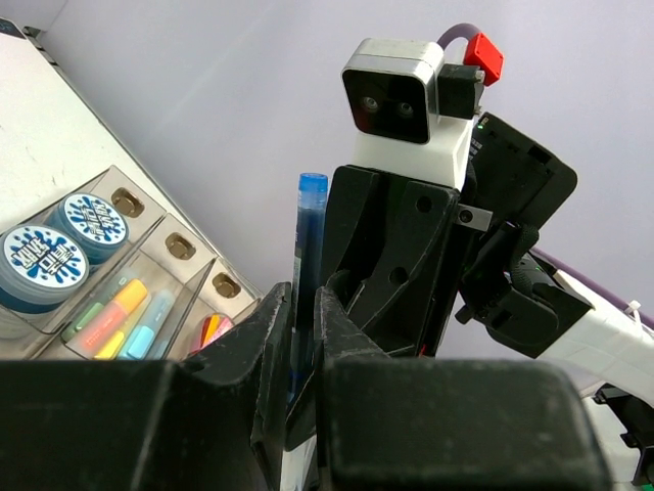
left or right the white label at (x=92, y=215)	Left
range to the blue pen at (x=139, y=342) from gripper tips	30.3 centimetres
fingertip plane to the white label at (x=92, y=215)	17.6 centimetres
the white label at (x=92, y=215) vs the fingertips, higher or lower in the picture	Higher
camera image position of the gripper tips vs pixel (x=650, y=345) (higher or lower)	Higher
